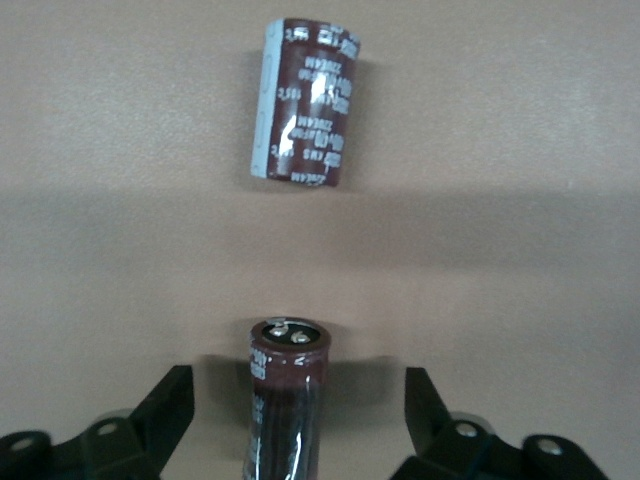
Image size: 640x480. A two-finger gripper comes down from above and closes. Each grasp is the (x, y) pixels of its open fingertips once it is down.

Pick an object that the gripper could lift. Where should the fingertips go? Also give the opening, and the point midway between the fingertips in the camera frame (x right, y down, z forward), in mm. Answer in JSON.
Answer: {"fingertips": [[233, 102], [379, 124]], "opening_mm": 51, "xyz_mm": [-6, -45, 133]}

